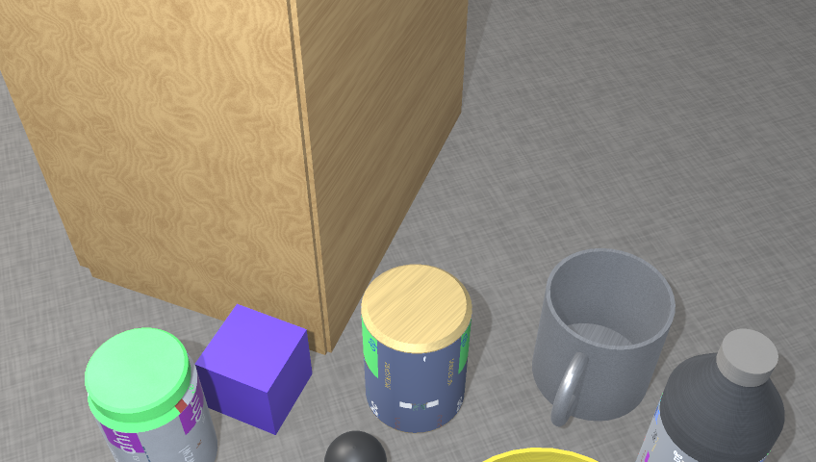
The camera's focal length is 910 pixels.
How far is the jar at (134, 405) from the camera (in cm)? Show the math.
Real span ≈ 6.6 cm
Edges: (95, 418), (201, 386)
Apparent span = √((201 - 95)² + (418 - 386)²) = 111 px
Depth = focal length · real span / apparent span = 910 · 6.6 / 111 = 54.1 cm
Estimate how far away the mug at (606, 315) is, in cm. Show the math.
Real span ≈ 12.6 cm
Edges: (587, 420), (619, 250)
Apparent span = √((619 - 587)² + (420 - 250)²) = 173 px
Depth = focal length · real span / apparent span = 910 · 12.6 / 173 = 66.3 cm
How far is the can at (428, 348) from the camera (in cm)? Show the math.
Real span ≈ 7.0 cm
Edges: (363, 348), (468, 348)
Apparent span = 468 - 363 = 105 px
Depth = focal length · real span / apparent span = 910 · 7.0 / 105 = 60.7 cm
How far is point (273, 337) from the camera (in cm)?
64.9
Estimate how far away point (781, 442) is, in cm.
66.0
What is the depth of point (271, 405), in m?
0.635
